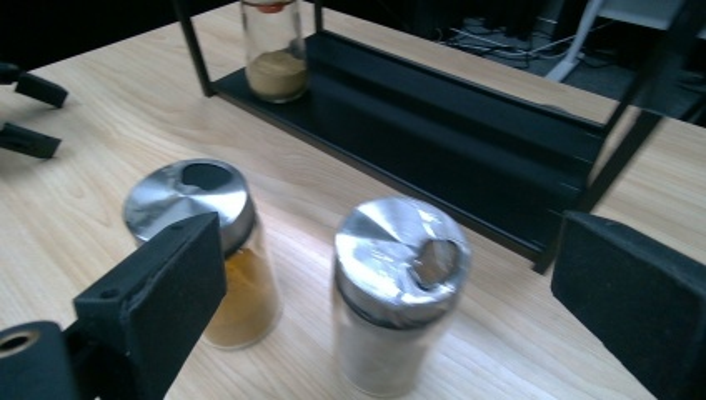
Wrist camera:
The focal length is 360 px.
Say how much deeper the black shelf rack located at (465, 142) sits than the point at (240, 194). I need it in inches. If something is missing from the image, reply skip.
7.4 inches
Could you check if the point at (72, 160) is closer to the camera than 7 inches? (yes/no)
No
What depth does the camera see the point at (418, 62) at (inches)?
18.6 inches
